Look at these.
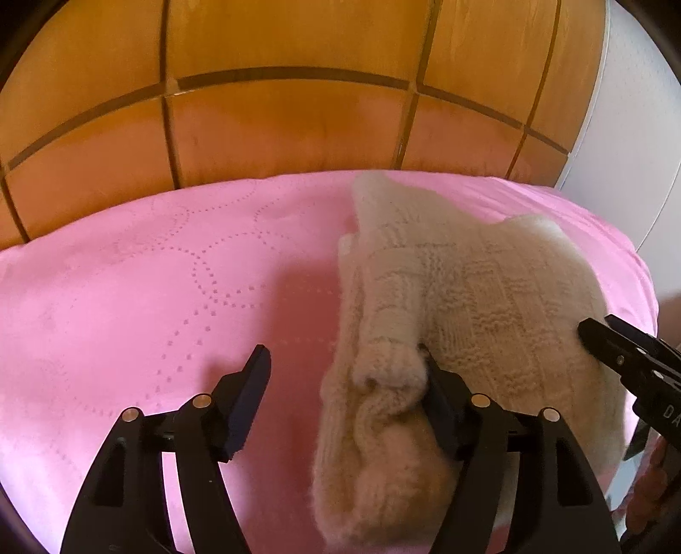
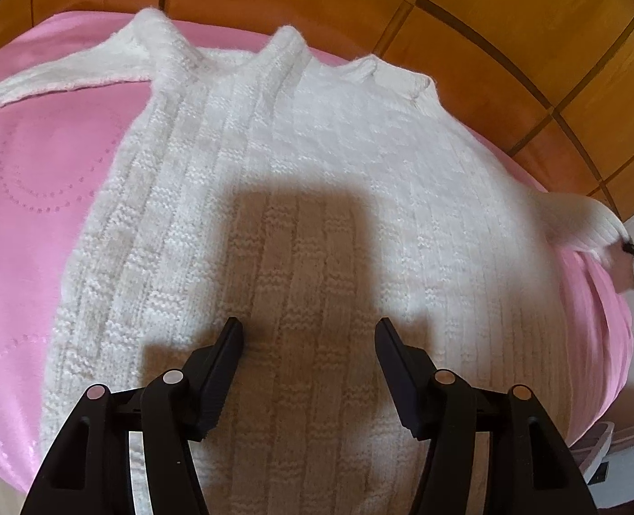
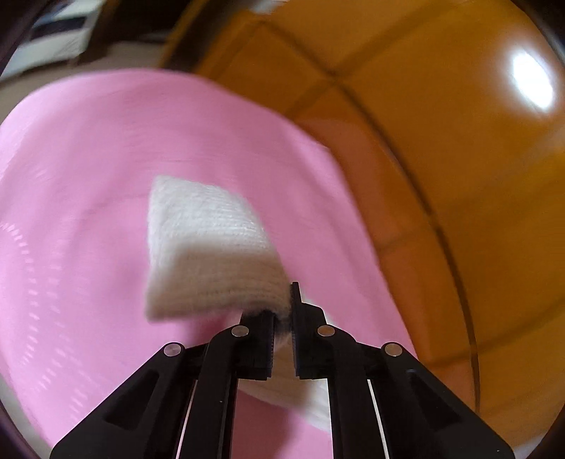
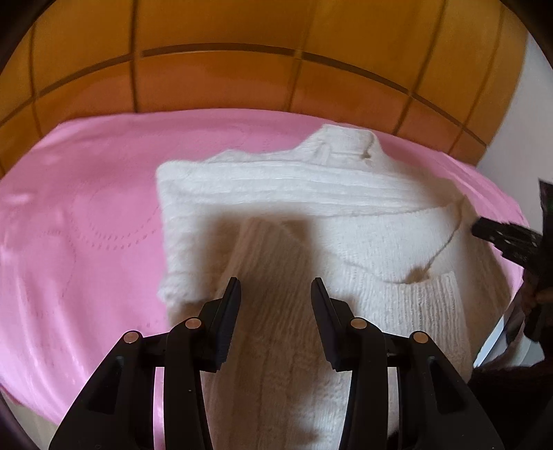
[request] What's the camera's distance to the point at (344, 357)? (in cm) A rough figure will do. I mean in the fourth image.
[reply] 7 centimetres.
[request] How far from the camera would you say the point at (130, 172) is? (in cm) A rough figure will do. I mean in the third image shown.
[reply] Roughly 15 centimetres.
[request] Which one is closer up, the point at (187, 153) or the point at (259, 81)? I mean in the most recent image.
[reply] The point at (187, 153) is nearer the lens.
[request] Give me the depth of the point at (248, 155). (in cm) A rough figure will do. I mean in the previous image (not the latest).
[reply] Its depth is about 28 centimetres.
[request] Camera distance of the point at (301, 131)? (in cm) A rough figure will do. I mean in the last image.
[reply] 39 centimetres, roughly.
